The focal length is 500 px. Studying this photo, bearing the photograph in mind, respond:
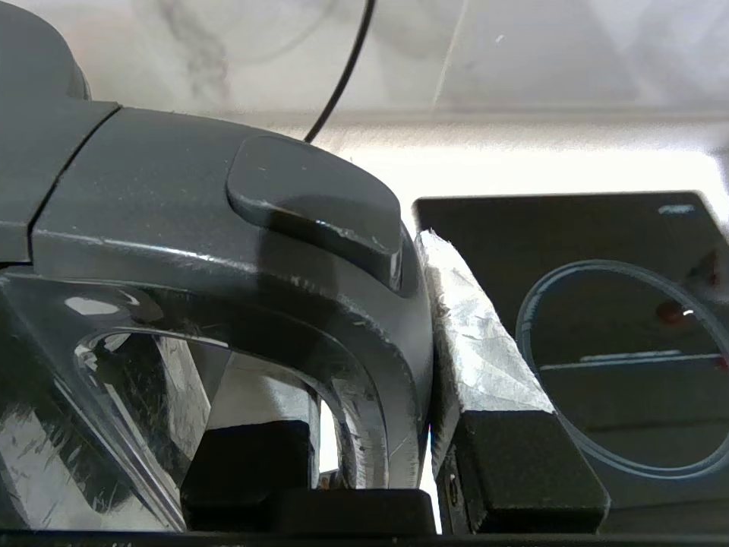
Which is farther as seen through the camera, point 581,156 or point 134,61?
point 581,156

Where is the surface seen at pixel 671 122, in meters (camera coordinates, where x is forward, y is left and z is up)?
(0.562, -0.331, 0.163)

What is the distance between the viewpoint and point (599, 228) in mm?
510

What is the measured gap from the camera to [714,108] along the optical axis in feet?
1.829

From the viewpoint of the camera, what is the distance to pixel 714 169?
57.4 cm

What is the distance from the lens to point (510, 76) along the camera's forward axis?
1.540 ft

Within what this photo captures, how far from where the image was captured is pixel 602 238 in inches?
19.80

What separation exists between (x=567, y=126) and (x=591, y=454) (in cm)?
33.2

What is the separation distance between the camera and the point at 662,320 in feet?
1.513

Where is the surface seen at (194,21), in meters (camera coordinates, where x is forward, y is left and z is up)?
(0.366, 0.130, 0.193)

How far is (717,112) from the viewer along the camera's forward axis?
56.3 centimetres

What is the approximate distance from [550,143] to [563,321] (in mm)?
205

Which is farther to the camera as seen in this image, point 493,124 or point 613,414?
point 493,124

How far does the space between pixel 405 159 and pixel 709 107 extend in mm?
332

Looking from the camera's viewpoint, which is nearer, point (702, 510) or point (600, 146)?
point (702, 510)

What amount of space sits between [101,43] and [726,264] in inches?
23.52

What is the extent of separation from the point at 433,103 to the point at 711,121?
32.5cm

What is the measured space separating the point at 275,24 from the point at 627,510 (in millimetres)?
451

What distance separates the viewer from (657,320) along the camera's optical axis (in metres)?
0.461

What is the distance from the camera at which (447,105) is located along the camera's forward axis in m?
0.488

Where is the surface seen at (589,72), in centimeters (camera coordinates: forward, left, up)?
(48.4, -21.1, 18.9)
